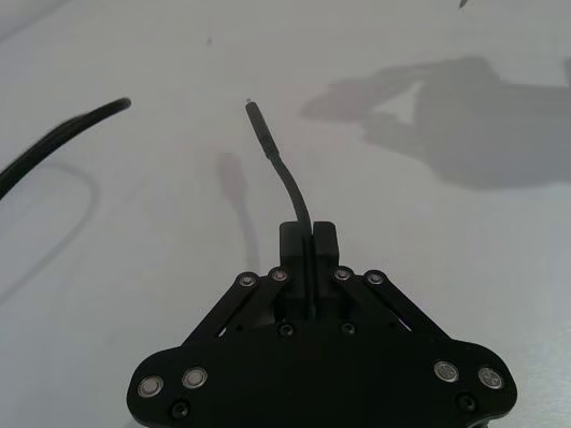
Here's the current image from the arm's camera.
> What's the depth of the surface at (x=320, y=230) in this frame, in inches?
It's roughly 6.5 in from the lens.
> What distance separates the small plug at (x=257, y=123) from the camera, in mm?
The depth is 301 mm.
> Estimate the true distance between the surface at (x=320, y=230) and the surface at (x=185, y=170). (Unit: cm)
Close to 15.2 cm.
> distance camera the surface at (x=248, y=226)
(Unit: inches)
The depth is 10.0 in.
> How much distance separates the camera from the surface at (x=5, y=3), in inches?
17.3 in.
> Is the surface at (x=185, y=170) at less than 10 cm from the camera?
nope
